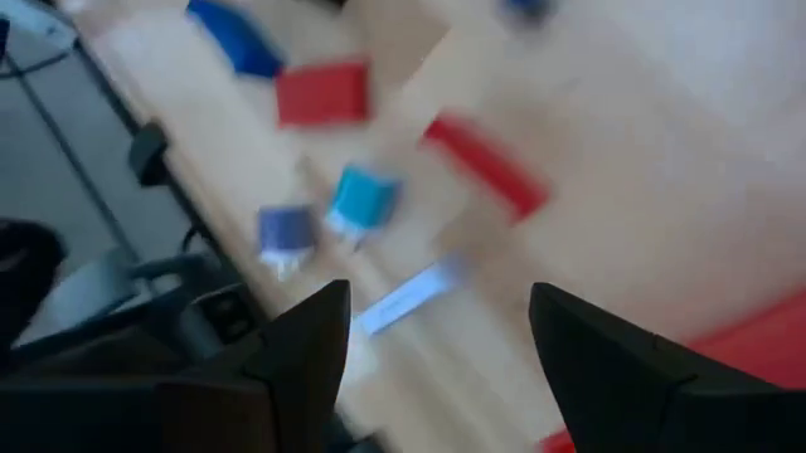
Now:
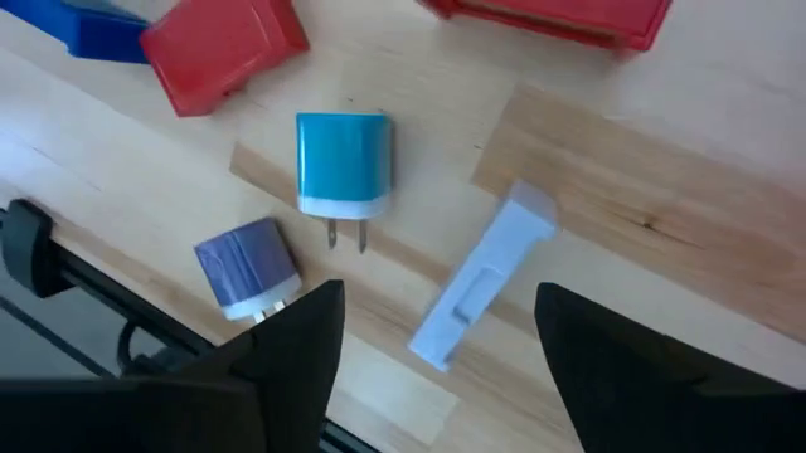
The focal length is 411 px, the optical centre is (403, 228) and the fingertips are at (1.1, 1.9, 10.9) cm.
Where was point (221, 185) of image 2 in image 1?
[285, 174]
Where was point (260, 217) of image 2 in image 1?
[303, 202]
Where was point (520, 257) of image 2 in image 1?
[424, 299]
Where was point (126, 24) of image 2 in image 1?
[270, 59]
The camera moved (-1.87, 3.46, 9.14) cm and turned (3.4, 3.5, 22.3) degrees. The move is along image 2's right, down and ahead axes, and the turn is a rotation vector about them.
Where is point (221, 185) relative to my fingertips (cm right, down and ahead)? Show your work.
In image 1: (285, 174)
Lens distortion: small
Without the rotation = (285, 174) rotated by (-3.4, -3.5, -22.3) degrees = (251, 252)
Disparity in y = 252 − 185 = 67 px
Pixels from centre = 252 − 228 = 24 px
Depth = (focal length × move down − pixels from centre × move ahead) ÷ disparity = (411 × 3.46 − 24 × 9.14) ÷ 67 = (1422.06 − 219.36) ÷ 67 = 1202.7 ÷ 67 = 18.0 cm
Right of the camera = (x − centre x) × depth ÷ focal length = (221 − 403) × 18.0 ÷ 411 = -8.0 cm
Down from the camera = (y − centre y) × depth ÷ focal length = (185 − 228) × 18.0 ÷ 411 = -1.9 cm
Offset = (right, down, depth) − fingertips = (-8.0, -1.9, 18.0) − (1.1, 1.9, 10.9) = (-9.1, -3.8, 7.1) cm
Between the fingers? no
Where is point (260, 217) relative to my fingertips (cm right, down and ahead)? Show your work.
In image 1: (303, 202)
Lens distortion: small
Without the rotation = (303, 202) rotated by (-3.4, -3.5, -22.3) degrees = (279, 271)
Disparity in y = 271 − 217 = 54 px
Pixels from centre = 271 − 228 = 43 px
Depth = (focal length × move down − pixels from centre × move ahead) ÷ disparity = (411 × 3.46 − 43 × 9.14) ÷ 54 = (1422.06 − 393.02) ÷ 54 = 1029.04 ÷ 54 = 19.1 cm
Right of the camera = (x − centre x) × depth ÷ focal length = (260 − 403) × 19.1 ÷ 411 = -6.6 cm
Down from the camera = (y − centre y) × depth ÷ focal length = (217 − 228) × 19.1 ÷ 411 = -0.5 cm
Offset = (right, down, depth) − fingertips = (-6.6, -0.5, 19.1) − (1.1, 1.9, 10.9) = (-7.7, -2.4, 8.2) cm
Between the fingers? no
